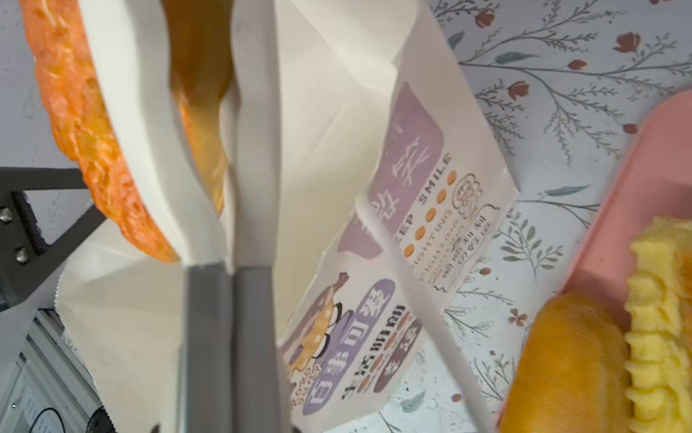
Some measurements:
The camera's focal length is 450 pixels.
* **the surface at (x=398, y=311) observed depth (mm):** 318
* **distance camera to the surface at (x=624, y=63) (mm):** 401
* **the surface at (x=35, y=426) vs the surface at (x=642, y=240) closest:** surface at (x=642, y=240)
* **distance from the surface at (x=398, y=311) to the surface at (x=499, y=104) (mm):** 208
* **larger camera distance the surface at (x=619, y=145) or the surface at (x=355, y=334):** surface at (x=619, y=145)
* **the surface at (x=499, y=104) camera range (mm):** 429
